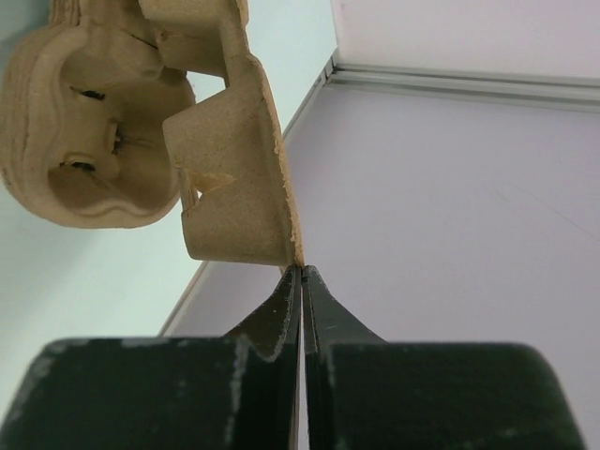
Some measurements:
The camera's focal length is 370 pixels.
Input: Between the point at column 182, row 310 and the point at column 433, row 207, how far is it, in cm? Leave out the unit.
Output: 33.2
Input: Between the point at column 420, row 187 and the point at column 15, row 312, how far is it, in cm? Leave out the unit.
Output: 44.2
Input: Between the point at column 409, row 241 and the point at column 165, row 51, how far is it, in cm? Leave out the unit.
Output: 34.5
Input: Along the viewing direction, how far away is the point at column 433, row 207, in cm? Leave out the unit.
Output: 47.1
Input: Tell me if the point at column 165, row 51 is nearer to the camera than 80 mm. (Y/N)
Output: N
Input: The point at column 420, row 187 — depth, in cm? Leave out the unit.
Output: 49.2
